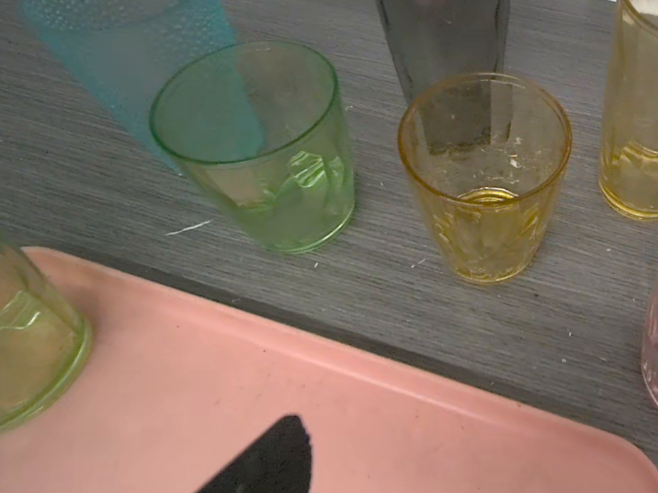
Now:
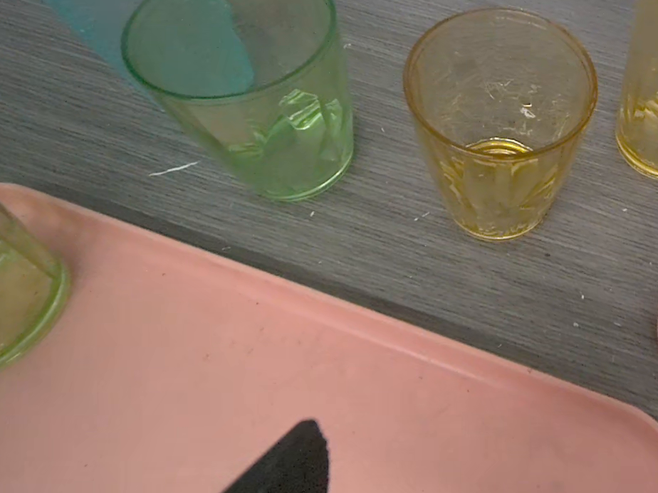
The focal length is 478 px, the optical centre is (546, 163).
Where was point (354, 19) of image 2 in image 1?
[356, 83]
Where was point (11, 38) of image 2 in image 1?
[43, 113]
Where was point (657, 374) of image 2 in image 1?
[642, 405]
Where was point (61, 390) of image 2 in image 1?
[81, 439]
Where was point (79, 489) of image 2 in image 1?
out of view
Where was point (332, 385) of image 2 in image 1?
[334, 426]
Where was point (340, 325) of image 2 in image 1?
[341, 369]
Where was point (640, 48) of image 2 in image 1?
[612, 100]
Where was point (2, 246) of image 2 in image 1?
[36, 303]
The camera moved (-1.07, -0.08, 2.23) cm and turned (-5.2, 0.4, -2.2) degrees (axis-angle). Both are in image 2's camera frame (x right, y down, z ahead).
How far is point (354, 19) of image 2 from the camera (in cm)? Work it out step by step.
Same point in image 1: (356, 83)
Lens distortion: small, but non-square pixels can throw off triangulation
Depth by eye ≈ 34.9 cm
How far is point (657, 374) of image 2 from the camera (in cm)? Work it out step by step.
Same point in image 1: (642, 405)
Lens distortion: small, but non-square pixels can throw off triangulation
Depth by eye ≈ 23.5 cm
